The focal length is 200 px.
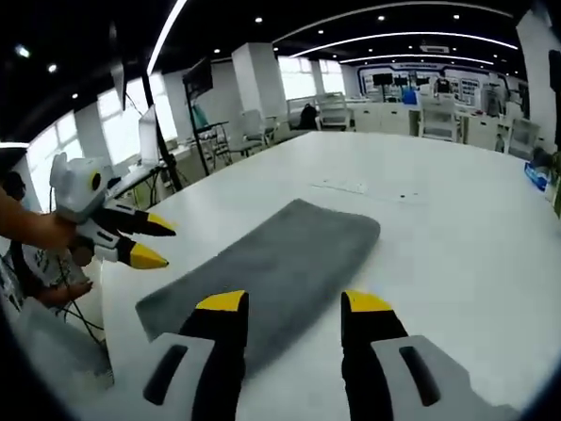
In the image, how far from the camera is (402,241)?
0.855 feet

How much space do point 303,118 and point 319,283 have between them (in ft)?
9.151

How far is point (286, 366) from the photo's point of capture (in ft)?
0.507

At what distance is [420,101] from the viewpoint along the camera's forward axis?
6.013 ft

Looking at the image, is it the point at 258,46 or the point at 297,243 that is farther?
the point at 258,46

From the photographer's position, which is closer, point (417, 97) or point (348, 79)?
point (417, 97)

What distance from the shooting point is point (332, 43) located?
3.937 m

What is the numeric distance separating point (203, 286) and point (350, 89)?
24.229ft

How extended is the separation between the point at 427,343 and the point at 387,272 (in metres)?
0.202

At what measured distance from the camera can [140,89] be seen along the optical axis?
2967 millimetres

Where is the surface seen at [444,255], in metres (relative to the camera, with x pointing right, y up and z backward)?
(0.232, -0.067, -0.208)

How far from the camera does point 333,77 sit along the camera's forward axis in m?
5.532

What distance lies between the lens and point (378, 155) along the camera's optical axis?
0.582 meters

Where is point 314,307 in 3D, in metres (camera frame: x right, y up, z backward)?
(0.038, -0.111, -0.206)

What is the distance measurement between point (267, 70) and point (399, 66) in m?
4.561

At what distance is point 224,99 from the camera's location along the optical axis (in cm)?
426.8

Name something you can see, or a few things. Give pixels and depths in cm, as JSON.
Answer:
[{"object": "flush socket strip", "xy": [358, 187], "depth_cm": 43.1}, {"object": "towel", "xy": [278, 259], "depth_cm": 28.3}]

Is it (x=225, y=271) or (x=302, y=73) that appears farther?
(x=302, y=73)
